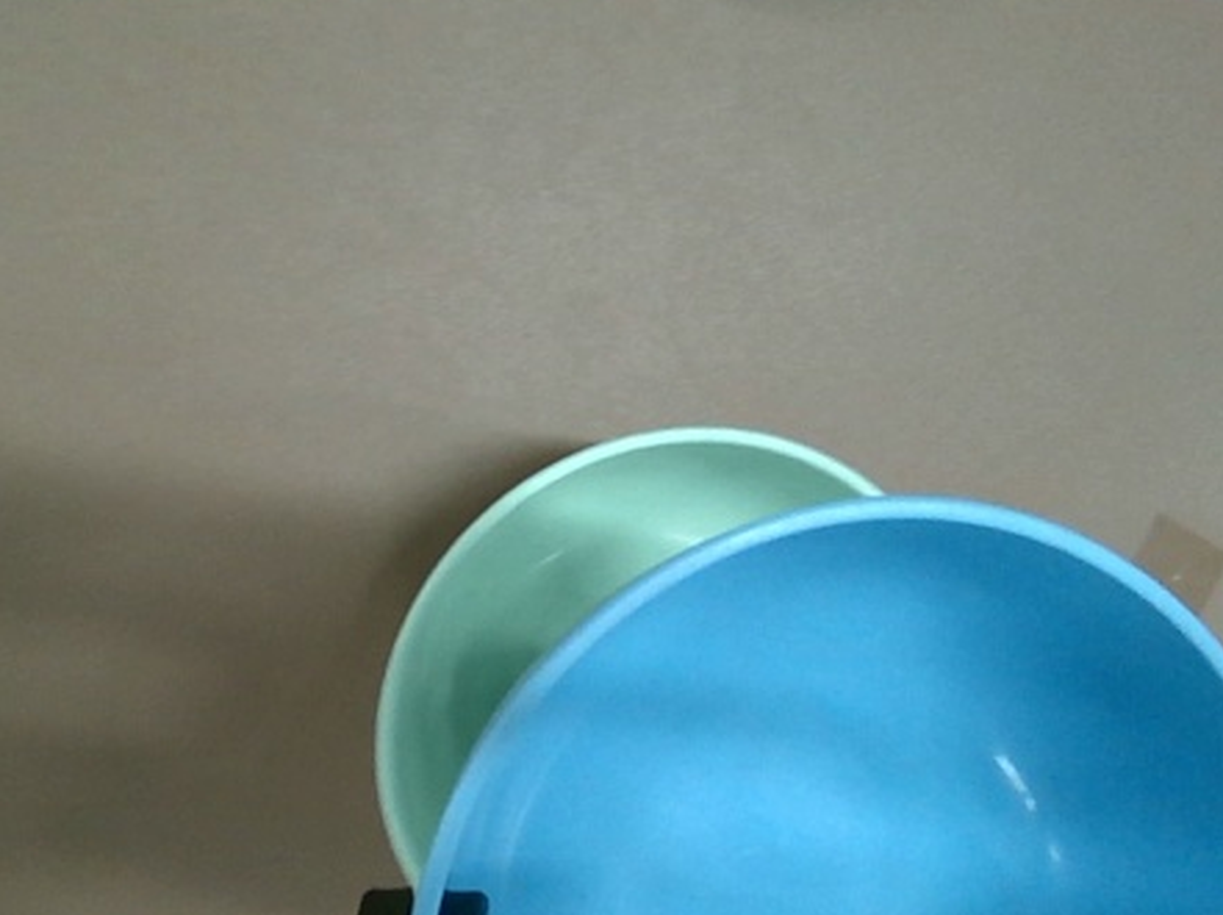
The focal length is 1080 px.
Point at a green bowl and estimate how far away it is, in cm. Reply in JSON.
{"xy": [633, 500], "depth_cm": 25.8}
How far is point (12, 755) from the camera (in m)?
0.265
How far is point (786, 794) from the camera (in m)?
0.187
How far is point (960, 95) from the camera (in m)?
0.275
